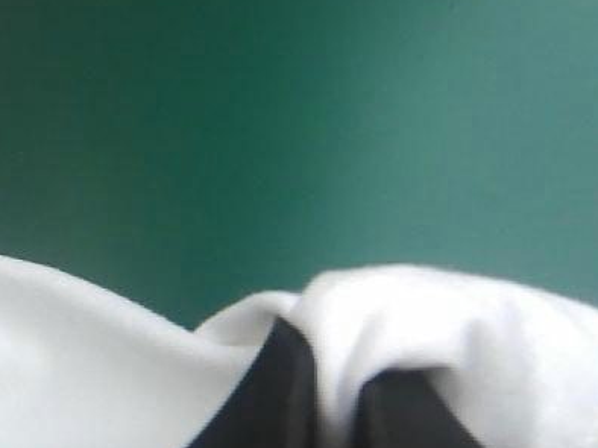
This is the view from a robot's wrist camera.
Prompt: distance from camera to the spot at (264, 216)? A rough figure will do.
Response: 48 cm

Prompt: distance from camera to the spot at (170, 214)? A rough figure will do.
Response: 50 cm

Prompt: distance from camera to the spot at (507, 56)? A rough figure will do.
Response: 48 cm

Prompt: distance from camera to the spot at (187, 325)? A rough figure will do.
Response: 46 cm

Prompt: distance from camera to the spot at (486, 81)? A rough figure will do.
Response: 48 cm

